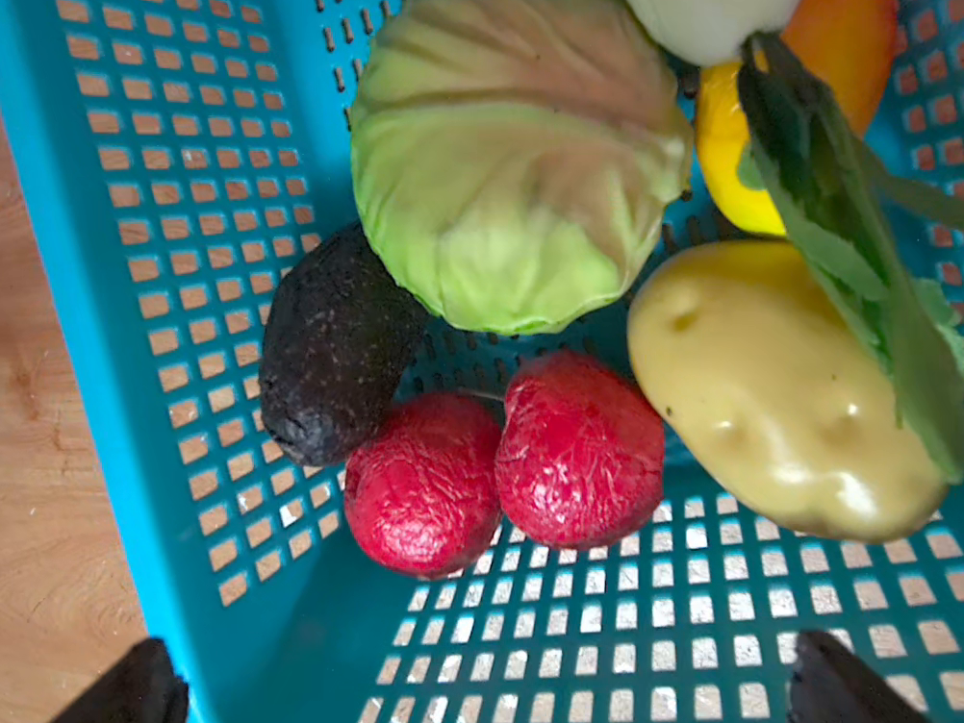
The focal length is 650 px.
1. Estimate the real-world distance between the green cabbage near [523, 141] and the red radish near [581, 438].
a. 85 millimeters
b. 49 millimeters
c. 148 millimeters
a
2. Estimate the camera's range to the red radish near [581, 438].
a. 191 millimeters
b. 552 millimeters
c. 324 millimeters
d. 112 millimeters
a
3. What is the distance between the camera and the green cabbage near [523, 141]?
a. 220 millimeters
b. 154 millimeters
b
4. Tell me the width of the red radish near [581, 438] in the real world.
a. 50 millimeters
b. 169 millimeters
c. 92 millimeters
a
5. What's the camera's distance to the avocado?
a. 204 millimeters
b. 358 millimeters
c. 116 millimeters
a
